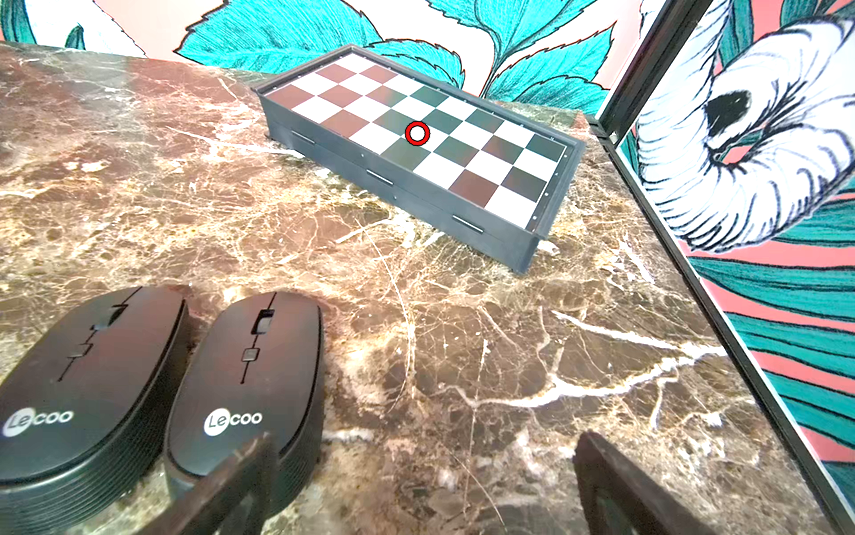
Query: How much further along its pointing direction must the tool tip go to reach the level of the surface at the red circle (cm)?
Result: 19.2 centimetres
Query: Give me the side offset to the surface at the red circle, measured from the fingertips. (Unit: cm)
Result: 0.7 centimetres left
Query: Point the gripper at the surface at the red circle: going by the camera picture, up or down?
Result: up
